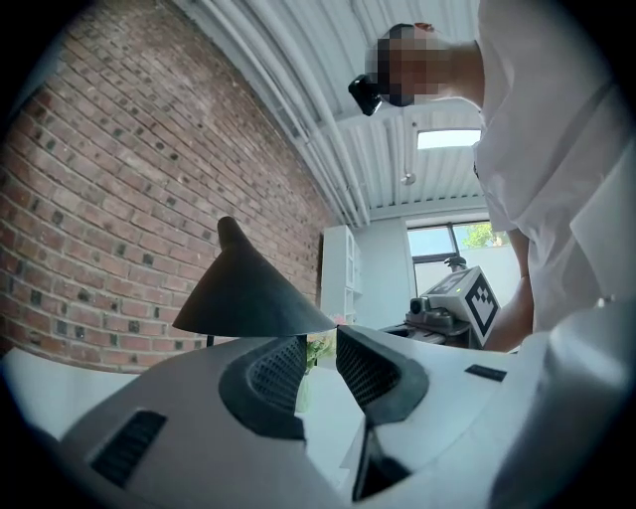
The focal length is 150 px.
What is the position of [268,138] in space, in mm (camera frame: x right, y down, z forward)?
(-402, -894, 997)

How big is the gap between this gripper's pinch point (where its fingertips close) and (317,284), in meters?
1.486

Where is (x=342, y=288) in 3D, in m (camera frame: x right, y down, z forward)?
(0.220, 0.364, 1.410)

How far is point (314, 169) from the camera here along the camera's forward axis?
171.6 centimetres

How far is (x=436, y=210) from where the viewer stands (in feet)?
8.224

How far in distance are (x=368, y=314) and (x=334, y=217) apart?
174.1 cm

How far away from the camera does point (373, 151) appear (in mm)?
1848

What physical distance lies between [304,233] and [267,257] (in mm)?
569

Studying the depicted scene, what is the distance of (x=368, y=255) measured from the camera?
2776 millimetres

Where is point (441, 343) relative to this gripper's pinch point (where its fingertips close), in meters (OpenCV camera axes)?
(0.111, 0.037, -0.001)

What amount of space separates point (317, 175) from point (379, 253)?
178.5cm

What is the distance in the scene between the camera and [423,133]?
1.115 m

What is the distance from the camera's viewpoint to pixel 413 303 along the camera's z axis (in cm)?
17.7

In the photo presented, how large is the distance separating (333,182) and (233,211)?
1.636 m

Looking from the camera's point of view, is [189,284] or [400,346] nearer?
[400,346]

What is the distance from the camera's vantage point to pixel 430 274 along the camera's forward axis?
2479 mm

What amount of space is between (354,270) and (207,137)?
5.853 feet

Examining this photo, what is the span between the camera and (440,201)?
2.520m

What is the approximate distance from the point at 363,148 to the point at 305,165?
914 mm

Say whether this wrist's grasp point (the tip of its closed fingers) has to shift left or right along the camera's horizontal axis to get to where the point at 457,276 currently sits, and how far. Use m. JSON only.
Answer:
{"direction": "right", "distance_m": 0.176}

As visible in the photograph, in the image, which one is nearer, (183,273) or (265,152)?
(183,273)

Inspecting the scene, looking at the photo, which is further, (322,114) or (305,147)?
(305,147)

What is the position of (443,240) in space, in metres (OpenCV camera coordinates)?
(2.576, -0.227, 2.592)

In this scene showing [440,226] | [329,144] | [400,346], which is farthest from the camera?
[440,226]

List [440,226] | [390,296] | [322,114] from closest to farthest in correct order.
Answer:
[322,114], [390,296], [440,226]

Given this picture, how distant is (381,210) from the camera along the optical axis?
296.5 cm

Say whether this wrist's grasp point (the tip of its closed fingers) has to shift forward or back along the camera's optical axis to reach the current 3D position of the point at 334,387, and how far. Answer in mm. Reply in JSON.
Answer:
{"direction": "forward", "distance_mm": 358}
